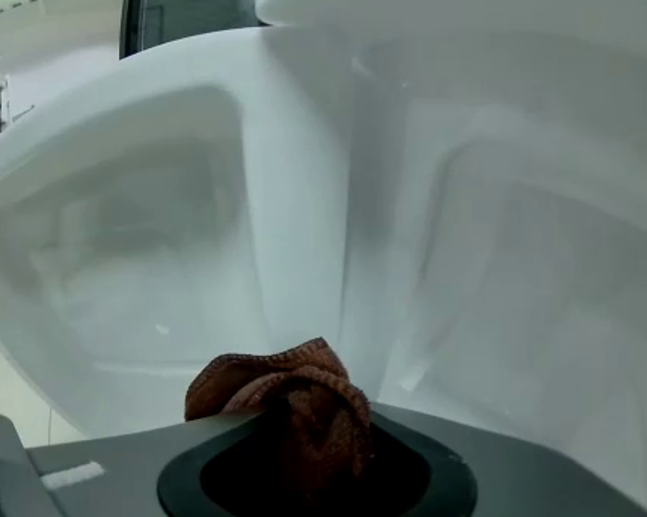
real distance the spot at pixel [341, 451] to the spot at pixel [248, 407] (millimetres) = 43
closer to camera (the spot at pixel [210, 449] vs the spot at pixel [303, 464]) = spot at pixel [210, 449]
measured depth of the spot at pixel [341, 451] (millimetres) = 69
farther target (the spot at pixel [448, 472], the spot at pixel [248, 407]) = spot at pixel [248, 407]
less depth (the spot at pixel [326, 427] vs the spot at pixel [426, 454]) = spot at pixel [426, 454]
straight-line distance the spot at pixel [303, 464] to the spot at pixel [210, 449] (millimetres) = 43
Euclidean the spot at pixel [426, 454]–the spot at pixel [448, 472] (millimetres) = 9
